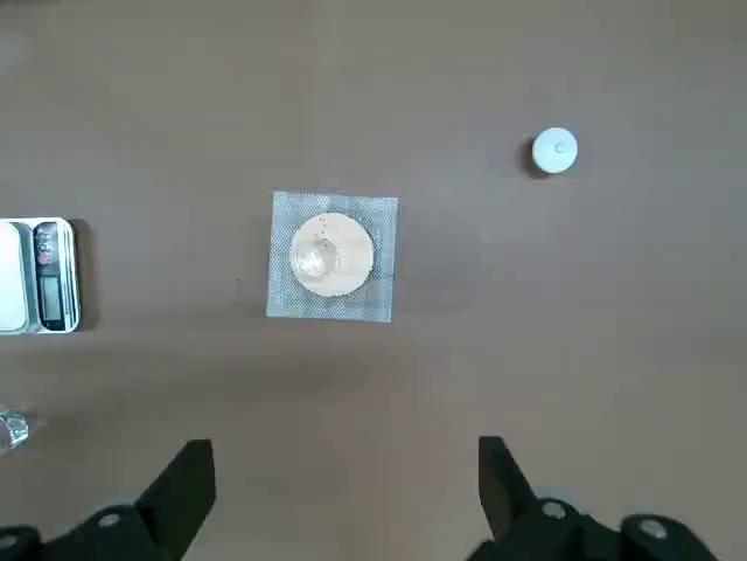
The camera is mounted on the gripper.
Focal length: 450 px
In image space from the wrist cam, does the gripper go up or down toward the round beige disc seen at (x=330, y=256)? Answer in a sentence.
=> Judging by the wrist camera, the tool tip reaches alignment with the round beige disc seen at (x=330, y=256) by moving up.
Give the along-axis distance from the fingertip plane to the round beige disc seen at (x=330, y=256). A rough figure will do. Answer in a sentence.
=> The approach-axis offset between the TCP and the round beige disc seen at (x=330, y=256) is 12 inches.
Relative to the gripper, is the round beige disc seen at (x=330, y=256) on the left?
=> Yes.
